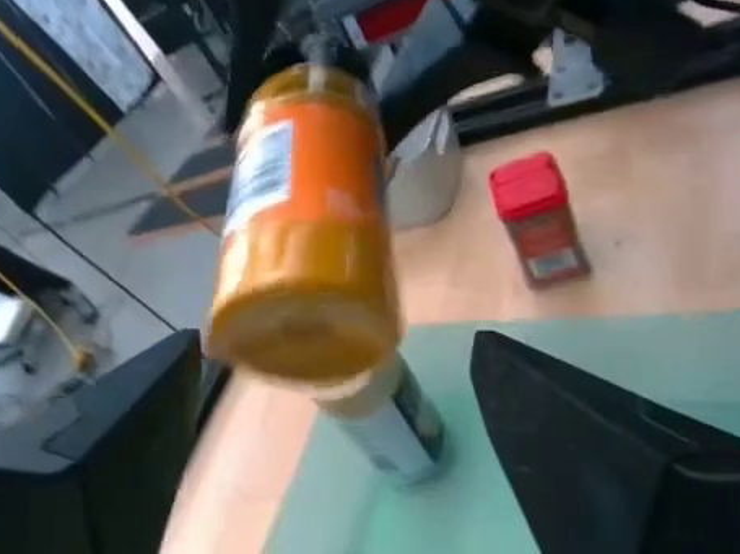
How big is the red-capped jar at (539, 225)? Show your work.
Physical size ≈ 9.5 cm
Endpoints: (518, 159), (558, 280)
Size in pixels = √((558 − 518)² + (280 − 159)²) = 127 px
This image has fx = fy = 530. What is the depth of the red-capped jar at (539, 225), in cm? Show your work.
Depth = focal length × physical size ÷ size in pixels = 530 × 9.5 ÷ 127 = 39.6 cm
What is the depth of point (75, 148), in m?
5.005
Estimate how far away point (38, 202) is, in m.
4.698
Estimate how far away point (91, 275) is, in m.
3.223
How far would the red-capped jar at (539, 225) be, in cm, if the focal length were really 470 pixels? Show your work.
Depth = focal length × physical size ÷ size in pixels = 470 × 9.5 ÷ 127 = 35.2 cm
